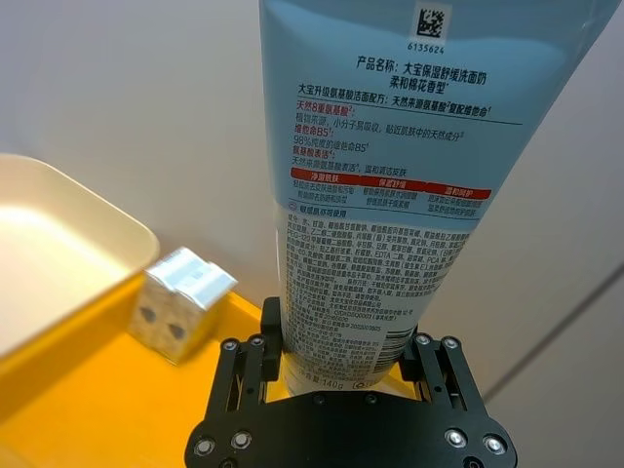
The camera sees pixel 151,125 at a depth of 0.410m.
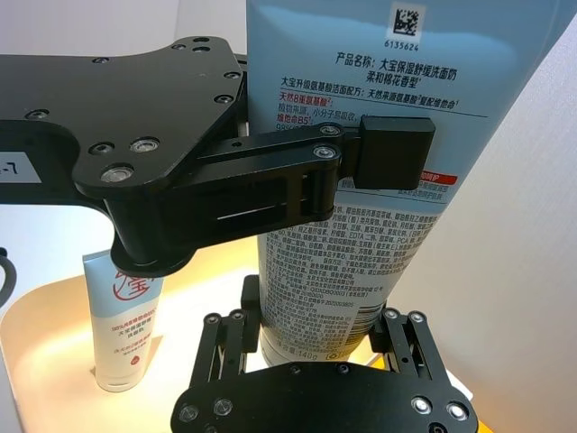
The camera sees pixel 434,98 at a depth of 0.085m.
